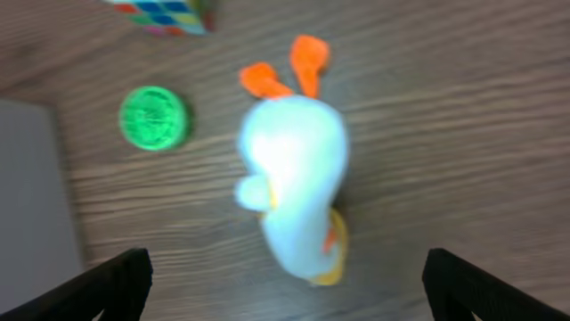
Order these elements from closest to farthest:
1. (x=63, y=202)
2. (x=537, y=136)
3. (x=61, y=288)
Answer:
(x=61, y=288) < (x=537, y=136) < (x=63, y=202)

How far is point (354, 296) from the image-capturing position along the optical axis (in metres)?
0.239

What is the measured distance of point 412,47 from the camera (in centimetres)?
23.2

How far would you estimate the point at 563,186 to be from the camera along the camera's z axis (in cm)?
22.1

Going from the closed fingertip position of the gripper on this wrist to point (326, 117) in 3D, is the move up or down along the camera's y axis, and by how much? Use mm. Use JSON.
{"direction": "up", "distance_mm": 61}

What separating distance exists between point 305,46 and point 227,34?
7.5cm

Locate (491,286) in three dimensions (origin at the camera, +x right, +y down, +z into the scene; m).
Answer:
(0.048, 0.030, 0.066)

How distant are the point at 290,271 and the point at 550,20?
0.271 meters

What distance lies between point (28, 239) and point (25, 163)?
0.196ft

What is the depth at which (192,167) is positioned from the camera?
0.252m

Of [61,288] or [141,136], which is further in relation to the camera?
[141,136]

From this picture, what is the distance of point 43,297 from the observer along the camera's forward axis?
0.062 metres

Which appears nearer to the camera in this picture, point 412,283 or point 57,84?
point 412,283

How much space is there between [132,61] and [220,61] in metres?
0.082

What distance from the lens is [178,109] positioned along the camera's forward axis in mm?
228

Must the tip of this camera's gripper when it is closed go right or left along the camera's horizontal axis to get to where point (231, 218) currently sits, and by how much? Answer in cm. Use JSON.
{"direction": "left", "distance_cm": 4.4}

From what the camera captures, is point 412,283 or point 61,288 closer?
point 61,288

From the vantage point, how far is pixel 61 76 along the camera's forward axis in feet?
0.869

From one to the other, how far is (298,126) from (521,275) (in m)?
0.215

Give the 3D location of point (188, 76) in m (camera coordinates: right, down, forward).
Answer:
(-0.082, -0.072, 0.252)

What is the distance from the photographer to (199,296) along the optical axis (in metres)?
0.252

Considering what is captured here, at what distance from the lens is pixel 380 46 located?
0.234 metres

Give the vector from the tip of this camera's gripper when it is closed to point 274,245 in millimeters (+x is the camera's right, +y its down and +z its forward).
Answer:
(-5, 20, 90)

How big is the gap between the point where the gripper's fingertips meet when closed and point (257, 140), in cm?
9.9

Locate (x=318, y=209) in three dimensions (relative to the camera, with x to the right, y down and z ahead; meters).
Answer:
(0.022, 0.031, 0.179)

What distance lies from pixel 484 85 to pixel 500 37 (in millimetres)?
39

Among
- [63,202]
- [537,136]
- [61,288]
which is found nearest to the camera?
[61,288]
